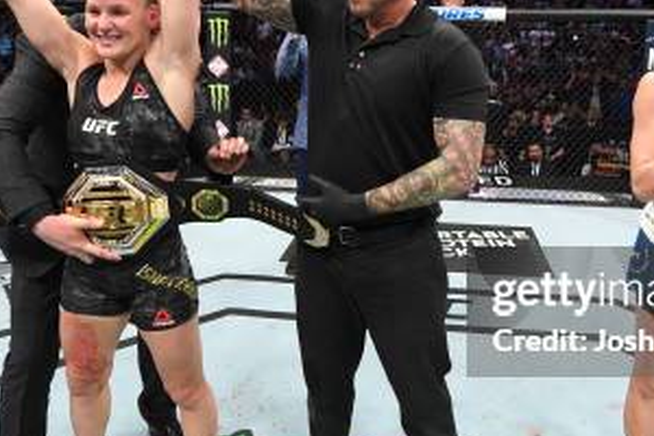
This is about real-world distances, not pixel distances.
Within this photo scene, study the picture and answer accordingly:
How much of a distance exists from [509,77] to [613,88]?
5.08ft

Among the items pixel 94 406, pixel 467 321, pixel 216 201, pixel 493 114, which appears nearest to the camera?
pixel 216 201

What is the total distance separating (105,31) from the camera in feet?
5.58

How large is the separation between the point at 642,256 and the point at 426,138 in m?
0.83

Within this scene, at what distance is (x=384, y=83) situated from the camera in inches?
65.7

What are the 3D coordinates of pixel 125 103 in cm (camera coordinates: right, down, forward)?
(-54, -31, 175)

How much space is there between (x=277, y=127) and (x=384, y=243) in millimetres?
6974

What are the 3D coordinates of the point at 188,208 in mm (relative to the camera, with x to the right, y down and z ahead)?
(-368, -30, 1775)

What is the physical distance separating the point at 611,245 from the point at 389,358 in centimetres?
350

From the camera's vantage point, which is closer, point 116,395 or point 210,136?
point 210,136

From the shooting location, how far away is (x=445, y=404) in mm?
1832

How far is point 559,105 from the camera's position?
804 cm

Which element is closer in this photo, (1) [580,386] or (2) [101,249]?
(2) [101,249]

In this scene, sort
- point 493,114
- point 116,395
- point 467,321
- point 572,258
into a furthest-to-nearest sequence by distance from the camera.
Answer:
point 493,114
point 572,258
point 467,321
point 116,395

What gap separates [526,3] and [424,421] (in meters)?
20.9

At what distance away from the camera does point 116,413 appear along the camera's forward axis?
280cm

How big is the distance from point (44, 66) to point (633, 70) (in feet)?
33.5

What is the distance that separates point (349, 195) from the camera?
1.63 m

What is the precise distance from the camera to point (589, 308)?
383cm

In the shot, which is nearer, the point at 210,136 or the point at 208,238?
the point at 210,136

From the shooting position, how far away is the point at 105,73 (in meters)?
1.82

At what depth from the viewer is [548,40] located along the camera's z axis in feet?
42.2

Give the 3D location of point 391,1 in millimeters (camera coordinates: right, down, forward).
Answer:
(163, -549, 1616)
